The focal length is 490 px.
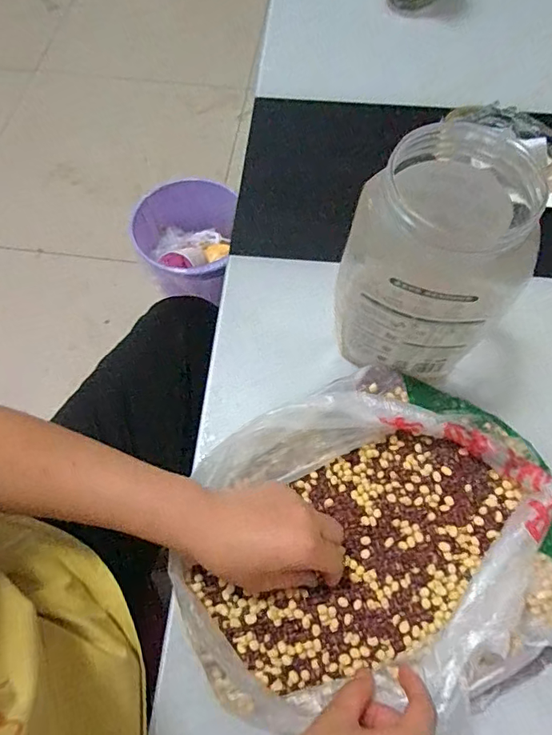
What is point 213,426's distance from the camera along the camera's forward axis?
0.486m

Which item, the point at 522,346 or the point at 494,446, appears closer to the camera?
the point at 494,446

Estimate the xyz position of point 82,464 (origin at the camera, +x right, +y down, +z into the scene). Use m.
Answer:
(-0.136, 0.068, 0.344)

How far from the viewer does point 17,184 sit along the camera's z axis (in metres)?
1.222

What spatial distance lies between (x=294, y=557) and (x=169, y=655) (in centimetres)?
16.2

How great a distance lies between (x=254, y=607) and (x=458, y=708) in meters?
0.154

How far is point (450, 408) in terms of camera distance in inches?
18.13

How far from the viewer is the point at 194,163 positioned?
1.210 m

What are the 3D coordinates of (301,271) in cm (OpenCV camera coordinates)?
(2.9, -11.2, 56.9)

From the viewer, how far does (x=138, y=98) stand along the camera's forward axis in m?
1.310

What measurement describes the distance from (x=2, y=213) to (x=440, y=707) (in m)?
1.336

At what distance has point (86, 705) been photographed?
326 mm

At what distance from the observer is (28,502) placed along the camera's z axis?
1.086 ft

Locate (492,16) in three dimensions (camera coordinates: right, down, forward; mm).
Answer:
(317, -515, 712)

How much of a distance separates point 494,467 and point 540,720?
0.195 metres

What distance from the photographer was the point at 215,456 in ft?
1.369

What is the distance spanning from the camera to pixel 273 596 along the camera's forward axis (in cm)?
38.7

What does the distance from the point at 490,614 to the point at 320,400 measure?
0.654ft

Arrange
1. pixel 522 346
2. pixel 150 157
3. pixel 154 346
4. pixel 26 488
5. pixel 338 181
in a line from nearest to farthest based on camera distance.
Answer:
pixel 26 488 < pixel 522 346 < pixel 154 346 < pixel 338 181 < pixel 150 157

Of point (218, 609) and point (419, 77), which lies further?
point (419, 77)

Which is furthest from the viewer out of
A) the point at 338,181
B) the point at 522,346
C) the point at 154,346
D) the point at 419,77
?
the point at 419,77

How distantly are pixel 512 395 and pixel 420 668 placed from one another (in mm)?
270

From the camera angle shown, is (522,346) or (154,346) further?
(154,346)
